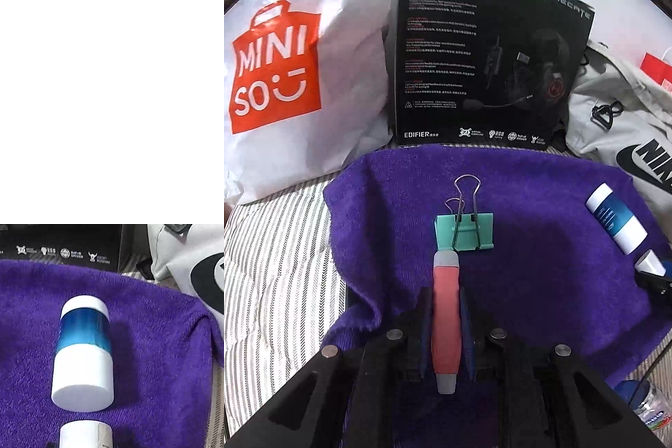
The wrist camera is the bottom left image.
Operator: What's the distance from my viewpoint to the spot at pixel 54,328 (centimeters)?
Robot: Somewhere near 18.0 centimeters.
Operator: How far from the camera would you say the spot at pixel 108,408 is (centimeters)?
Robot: It's roughly 13.6 centimeters from the lens.
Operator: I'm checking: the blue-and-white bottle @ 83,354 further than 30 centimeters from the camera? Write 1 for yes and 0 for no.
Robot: 0
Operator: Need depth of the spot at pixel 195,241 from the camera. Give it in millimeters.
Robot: The depth is 167 millimeters.
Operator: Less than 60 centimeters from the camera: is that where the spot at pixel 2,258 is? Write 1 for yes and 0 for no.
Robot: 1
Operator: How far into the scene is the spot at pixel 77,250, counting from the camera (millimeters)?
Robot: Around 250 millimeters.
